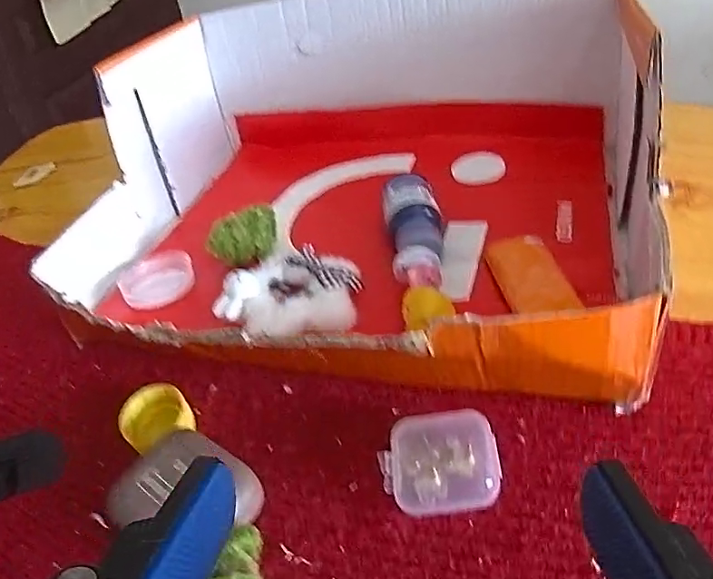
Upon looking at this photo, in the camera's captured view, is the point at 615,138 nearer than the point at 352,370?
No

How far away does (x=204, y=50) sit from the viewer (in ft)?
1.197

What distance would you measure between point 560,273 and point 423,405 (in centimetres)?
8.0

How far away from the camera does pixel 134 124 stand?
311mm

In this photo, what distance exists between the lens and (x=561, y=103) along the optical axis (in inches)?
12.51

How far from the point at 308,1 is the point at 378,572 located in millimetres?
328

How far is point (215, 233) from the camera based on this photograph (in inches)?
11.08

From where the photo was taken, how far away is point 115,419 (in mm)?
231

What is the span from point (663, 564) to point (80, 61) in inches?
61.26

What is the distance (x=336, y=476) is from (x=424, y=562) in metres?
0.046

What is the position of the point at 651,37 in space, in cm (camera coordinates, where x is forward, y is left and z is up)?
(16.9, -10.5, 9.4)

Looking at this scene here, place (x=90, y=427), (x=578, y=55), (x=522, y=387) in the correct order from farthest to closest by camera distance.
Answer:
(x=578, y=55) > (x=90, y=427) > (x=522, y=387)

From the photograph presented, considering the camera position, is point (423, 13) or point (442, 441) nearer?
point (442, 441)

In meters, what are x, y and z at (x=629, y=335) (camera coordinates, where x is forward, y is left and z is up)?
(0.160, -0.085, -0.014)

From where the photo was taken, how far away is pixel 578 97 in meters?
0.312

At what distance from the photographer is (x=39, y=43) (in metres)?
1.116

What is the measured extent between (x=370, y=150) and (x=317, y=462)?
0.765 feet

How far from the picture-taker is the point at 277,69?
366mm

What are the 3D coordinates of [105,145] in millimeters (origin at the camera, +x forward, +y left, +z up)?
(526, 260, 150)

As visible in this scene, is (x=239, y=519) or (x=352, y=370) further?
(x=352, y=370)

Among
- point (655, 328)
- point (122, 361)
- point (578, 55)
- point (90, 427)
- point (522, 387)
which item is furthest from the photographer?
point (578, 55)

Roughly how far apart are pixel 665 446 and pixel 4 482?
22.2cm

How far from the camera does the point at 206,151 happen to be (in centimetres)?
38.0
